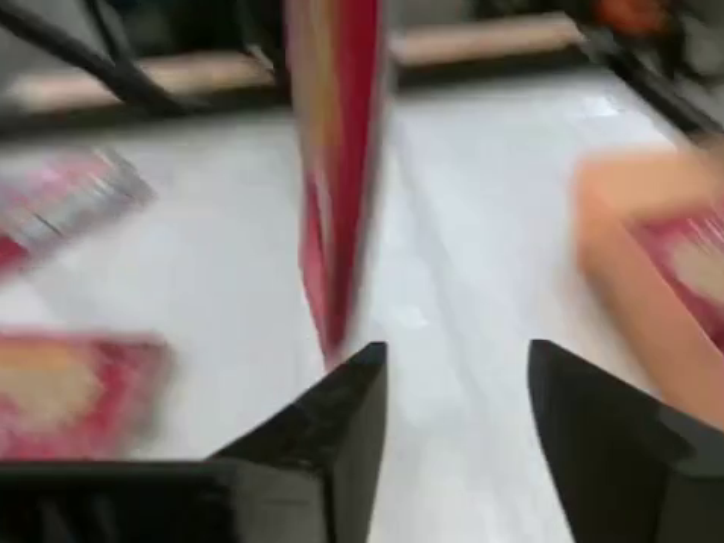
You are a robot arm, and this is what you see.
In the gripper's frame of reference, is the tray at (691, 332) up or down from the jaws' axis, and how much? down by 0.049 m
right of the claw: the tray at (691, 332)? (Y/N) Y
